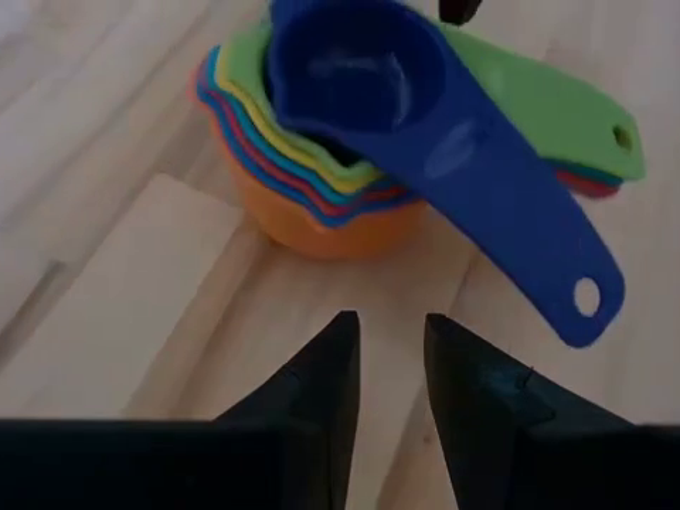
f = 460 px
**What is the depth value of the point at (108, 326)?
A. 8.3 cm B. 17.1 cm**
B

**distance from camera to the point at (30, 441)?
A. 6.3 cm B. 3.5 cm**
B

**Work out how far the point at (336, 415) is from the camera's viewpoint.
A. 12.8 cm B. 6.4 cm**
B

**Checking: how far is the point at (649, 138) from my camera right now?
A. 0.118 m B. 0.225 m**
B

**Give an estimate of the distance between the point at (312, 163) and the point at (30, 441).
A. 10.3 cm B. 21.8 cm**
A

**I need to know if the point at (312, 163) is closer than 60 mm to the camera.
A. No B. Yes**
A

